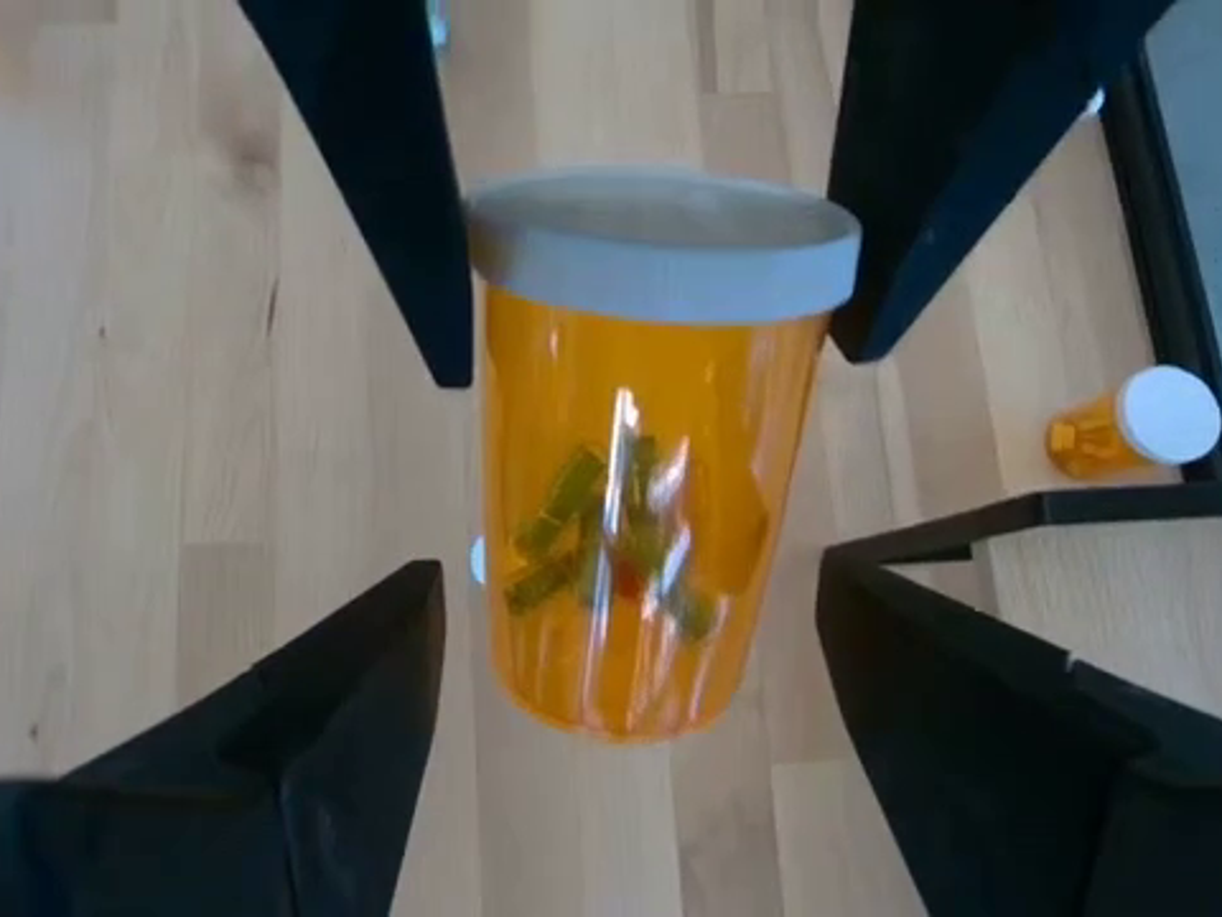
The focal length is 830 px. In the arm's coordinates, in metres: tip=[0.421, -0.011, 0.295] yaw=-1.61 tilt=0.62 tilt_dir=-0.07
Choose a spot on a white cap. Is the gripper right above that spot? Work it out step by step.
White cap: at (1169, 419)
Going straight down, the gripper lands at: (646, 599)
Error right in the picture ≈ 0.265 m
Error up in the picture ≈ 0.102 m
Picture right, in the arm's axes = (cos(yaw), sin(yaw)) = (cos(-1.61), sin(-1.61)) = (-0.039, -0.999)
Picture up, in the arm's axes = (-sin(yaw), cos(yaw)) = (0.999, -0.039)
Move = error right × picture right + error up × picture up = 0.265 × (-0.039, -0.999) + 0.102 × (0.999, -0.039) = (0.092, -0.269) m
New position = tip + move = (0.421, -0.011) + (0.092, -0.269) = (0.513, -0.280) m
Length of the move = √(0.092² + (-0.269)²) = 0.284 m
Lined up (within 0.02 m)? 0.284 ≥ 0.02, so no
